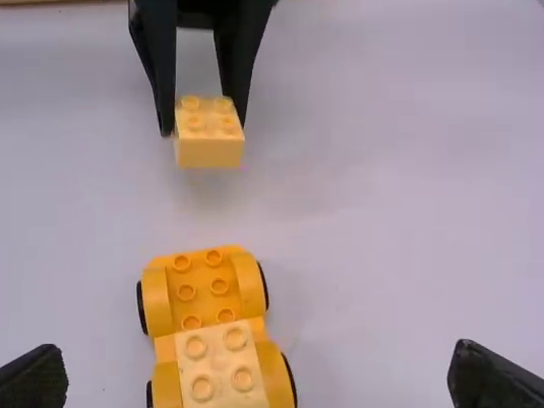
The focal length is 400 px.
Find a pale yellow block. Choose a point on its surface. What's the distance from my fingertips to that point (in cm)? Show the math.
Where the fingertips would meet: pixel (256, 364), depth ≈ 9.5 cm
Pale yellow block: pixel (210, 155), depth ≈ 19.1 cm
Forward = object depth - fingertip depth = 19.1 - 9.5 = 9.6 cm
Right of the fingertips ≈ -2.1 cm
Down from the fingertips ≈ -6.5 cm
Straight-line distance = √(forward² + right² + down²) = √(9.6² + (-2.1)² + (-6.5)²) = 11.8 cm
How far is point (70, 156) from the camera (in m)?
0.26
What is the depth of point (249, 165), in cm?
26.8
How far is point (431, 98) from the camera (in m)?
0.32
